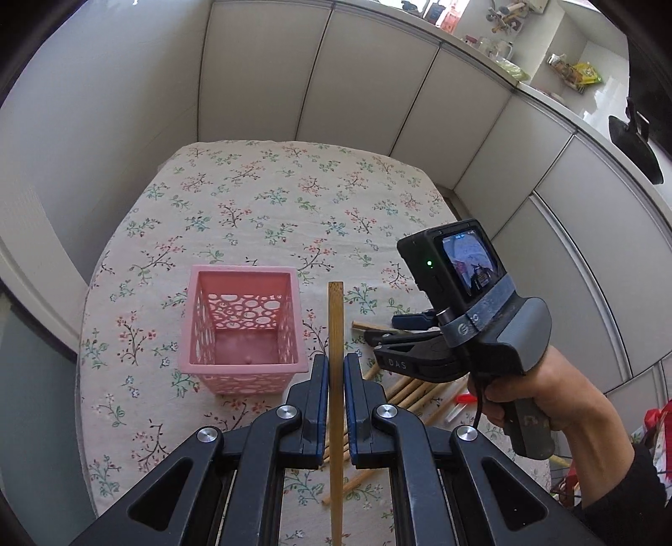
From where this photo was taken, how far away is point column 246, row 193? ~370 millimeters.
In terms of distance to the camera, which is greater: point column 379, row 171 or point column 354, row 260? Point column 379, row 171.
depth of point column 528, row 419 ~143 millimeters.
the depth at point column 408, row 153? ~981 millimeters.
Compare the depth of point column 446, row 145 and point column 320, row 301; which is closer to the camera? Point column 320, row 301.
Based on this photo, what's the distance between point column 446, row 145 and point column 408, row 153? ~187 millimeters.
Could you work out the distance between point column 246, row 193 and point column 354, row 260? ~202 millimeters.
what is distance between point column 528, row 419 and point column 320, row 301 ~245 millimeters.
